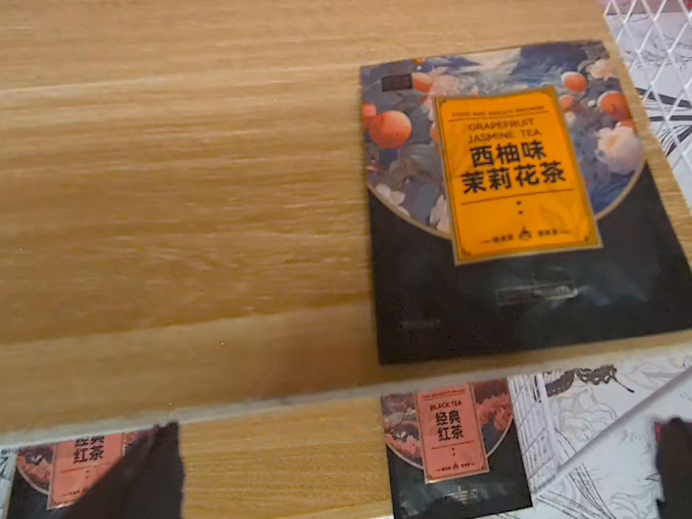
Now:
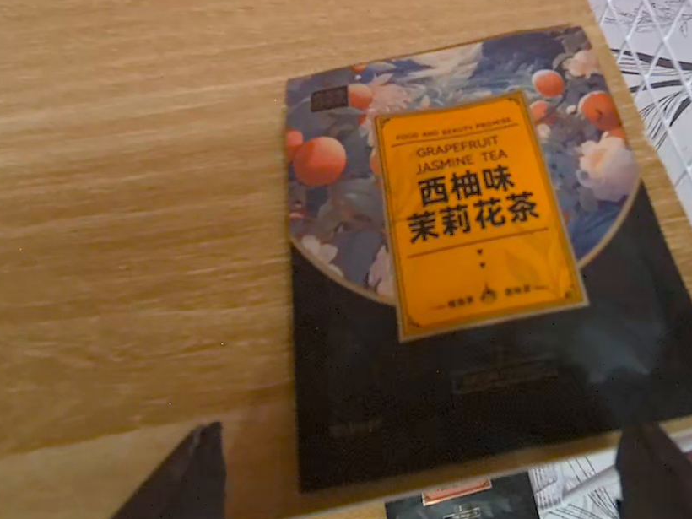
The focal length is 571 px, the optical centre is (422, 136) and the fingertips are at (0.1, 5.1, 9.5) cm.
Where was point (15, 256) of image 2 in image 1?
[146, 184]
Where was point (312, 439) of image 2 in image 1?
[387, 329]
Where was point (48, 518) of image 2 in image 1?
[183, 374]
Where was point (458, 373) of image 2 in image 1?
[501, 290]
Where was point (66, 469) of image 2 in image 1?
[195, 340]
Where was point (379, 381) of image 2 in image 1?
[438, 292]
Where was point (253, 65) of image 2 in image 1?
[332, 53]
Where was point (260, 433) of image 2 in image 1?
[344, 324]
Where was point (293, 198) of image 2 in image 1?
[368, 156]
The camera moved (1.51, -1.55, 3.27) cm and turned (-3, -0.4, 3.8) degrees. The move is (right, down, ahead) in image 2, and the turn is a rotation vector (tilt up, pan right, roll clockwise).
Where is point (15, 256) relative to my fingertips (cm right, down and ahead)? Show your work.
Same point in image 1: (146, 184)
Lens distortion: small
With the camera's turn undone = (146, 184) rotated by (3, 0.4, -3.8) degrees = (155, 172)
Disparity in x = 155 - 15 = 140 px
Pixels from centre = 155 - 422 = -267 px
Depth = (focal length * move right - pixels from centre * move ahead) / disparity = (571 * 1.51 - (-267) * 3.27) / 140 = (862.21 - (-873.09)) / 140 = 1735.3 / 140 = 12.4 cm
Right of the camera: about -8.9 cm
Down from the camera: about 2.4 cm
Offset = (right, down, depth) - fingertips = (-8.9, 2.4, 12.4) - (0.1, 5.1, 9.5) = (-9.0, -2.7, 2.9) cm
Is that point where the fingertips would close? no
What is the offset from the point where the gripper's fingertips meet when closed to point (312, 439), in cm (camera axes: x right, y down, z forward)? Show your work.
Same point in image 1: (387, 329)
Lens distortion: small
With the camera's turn undone = (387, 329) rotated by (3, 0.4, -3.8) degrees = (403, 298)
Disparity in y = 298 - 439 = -141 px
Pixels from centre = 298 - 136 = 162 px
Depth = (focal length * move down - pixels from centre * move ahead) / disparity = (571 * (-1.55) - 162 * 3.27) / (-141) = (-885.05 - 529.74) / (-141) = -1414.79 / (-141) = 10.0 cm
Right of the camera: about -1.9 cm
Down from the camera: about 5.0 cm
Offset = (right, down, depth) - fingertips = (-1.9, 5.0, 10.0) - (0.1, 5.1, 9.5) = (-2.0, -0.1, 0.5) cm
Is that point where the fingertips would close? maybe
